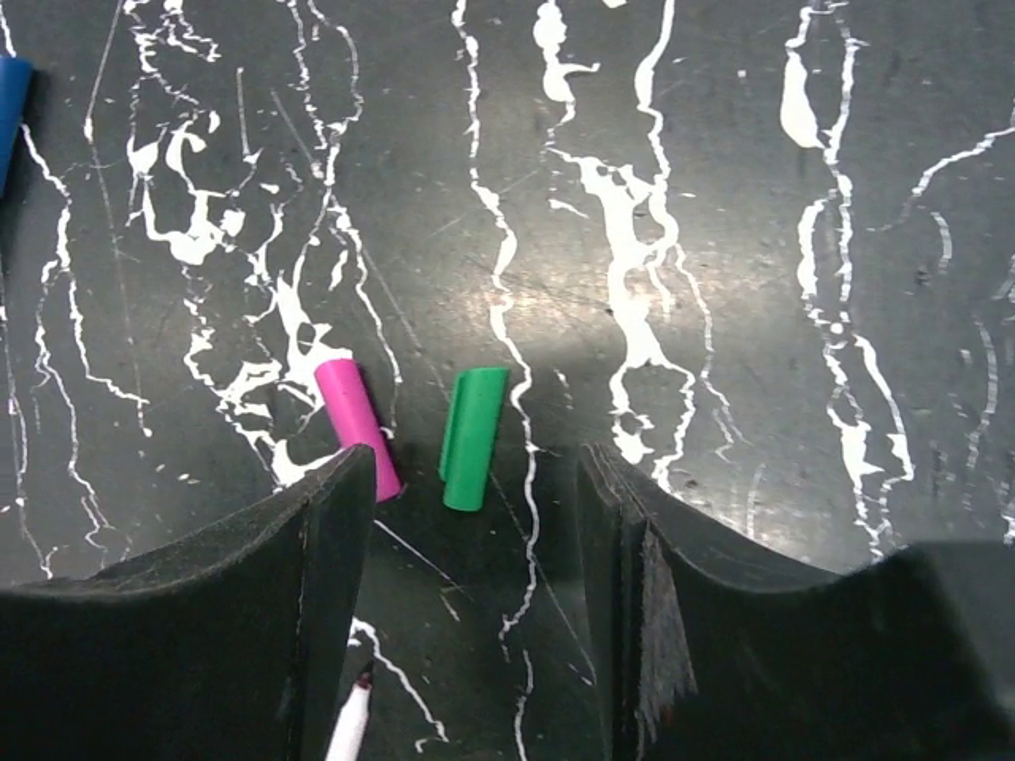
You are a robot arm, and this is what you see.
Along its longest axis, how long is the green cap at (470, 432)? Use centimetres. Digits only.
4.1
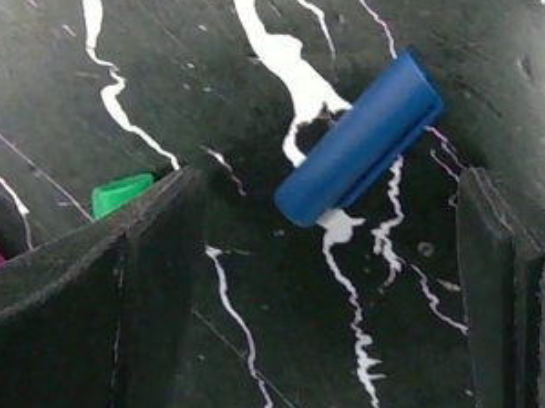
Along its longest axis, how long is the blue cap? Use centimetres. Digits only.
4.1
